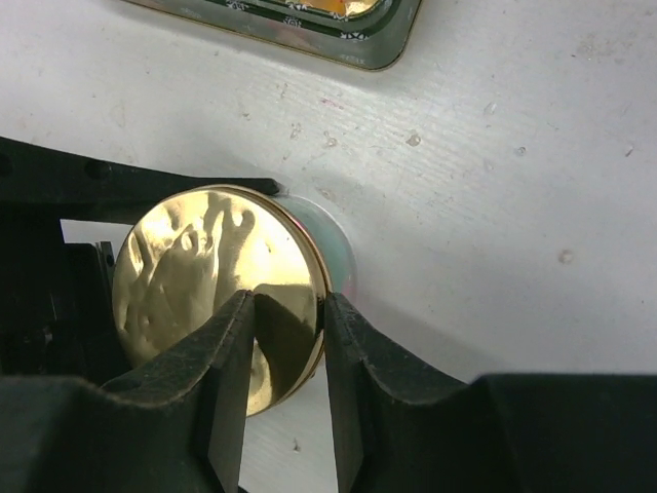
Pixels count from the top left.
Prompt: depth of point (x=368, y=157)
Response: 7.9 inches

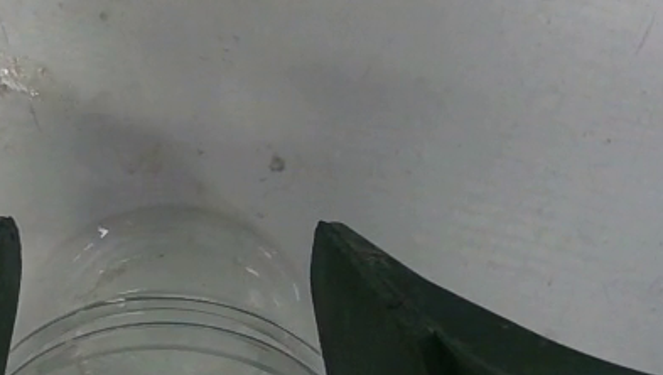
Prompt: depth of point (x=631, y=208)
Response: 8.4 inches

